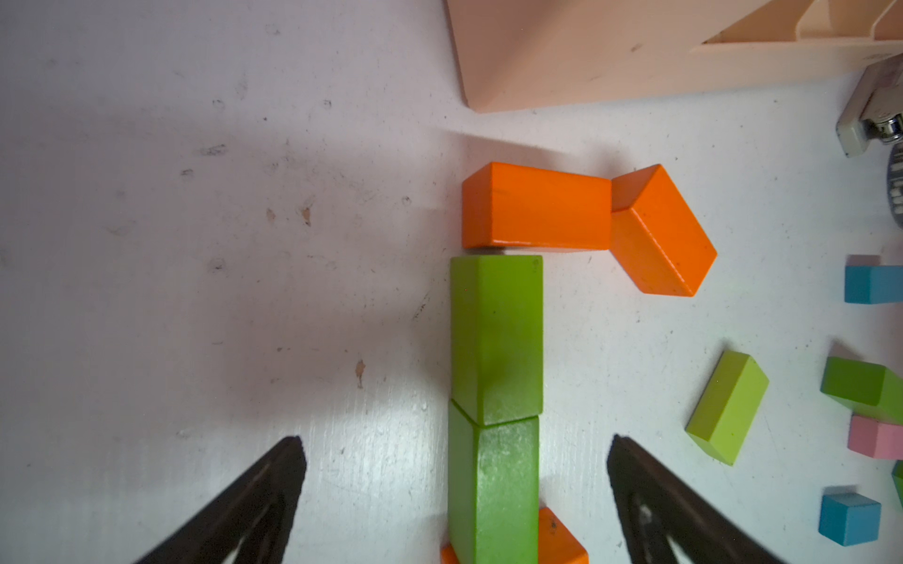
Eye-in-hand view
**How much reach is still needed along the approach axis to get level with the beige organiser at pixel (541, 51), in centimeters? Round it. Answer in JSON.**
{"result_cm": 6}

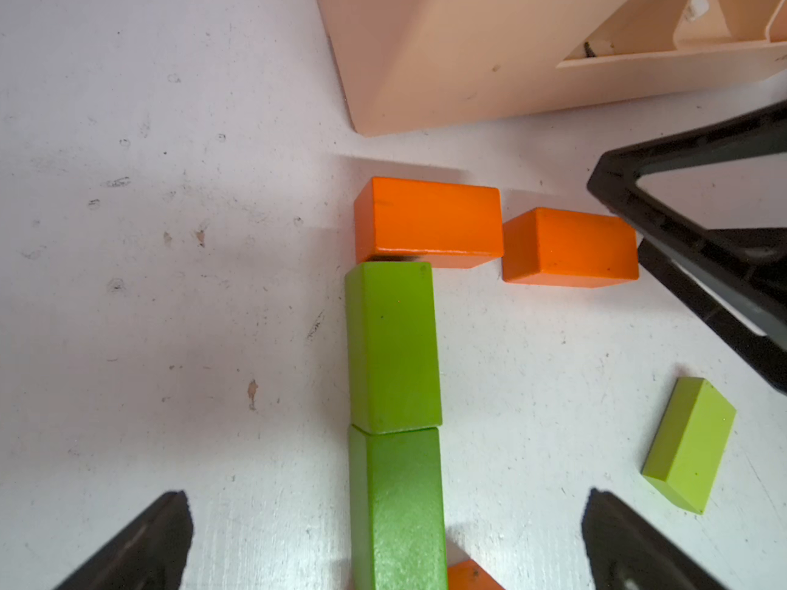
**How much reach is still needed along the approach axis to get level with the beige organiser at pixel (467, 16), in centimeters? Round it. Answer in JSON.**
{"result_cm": 8}

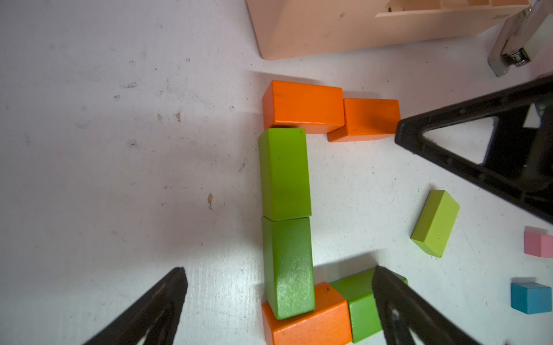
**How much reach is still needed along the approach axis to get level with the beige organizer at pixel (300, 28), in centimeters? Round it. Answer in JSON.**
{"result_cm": 9}

